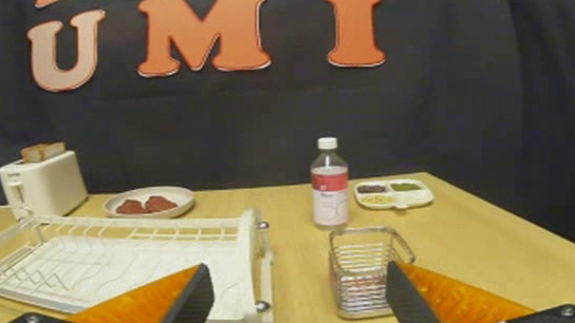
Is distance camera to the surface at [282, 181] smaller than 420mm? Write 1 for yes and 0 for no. 0
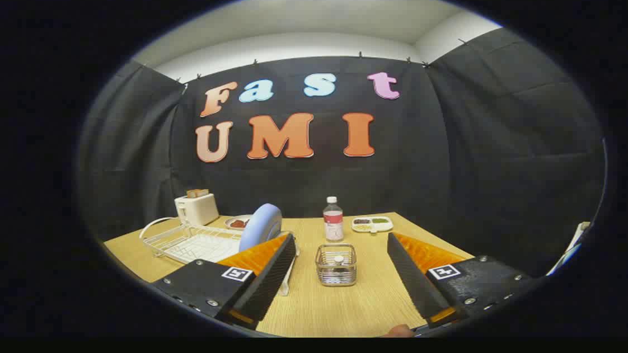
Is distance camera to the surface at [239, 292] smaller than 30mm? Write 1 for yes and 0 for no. 0
